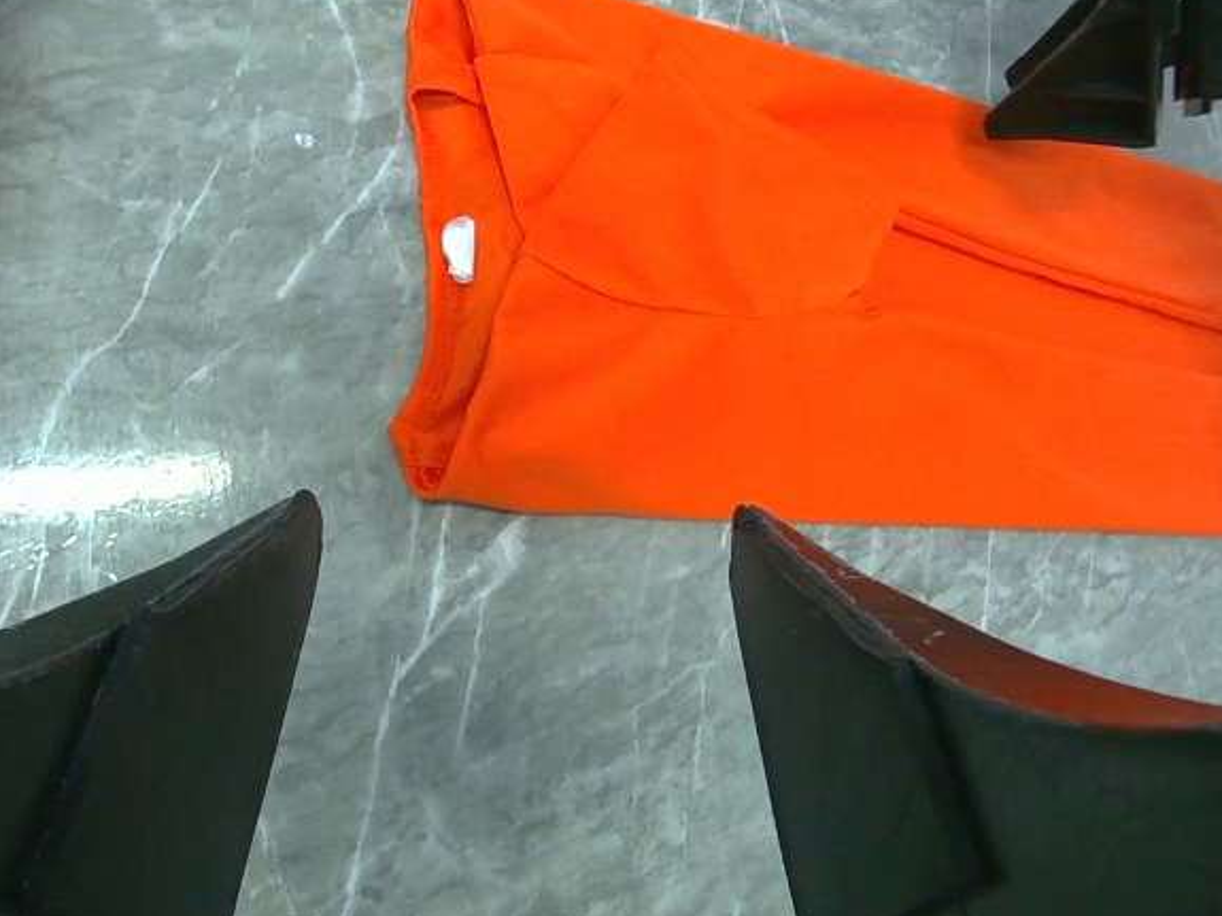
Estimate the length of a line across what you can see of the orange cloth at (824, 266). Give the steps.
True span: about 23.4 cm
Edges: (813, 520), (834, 61)
Span in pixels = sqrt((834 - 813)^2 + (520 - 61)^2) = 459 px
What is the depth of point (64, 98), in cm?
29.9
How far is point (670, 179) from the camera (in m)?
0.373
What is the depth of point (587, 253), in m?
0.350
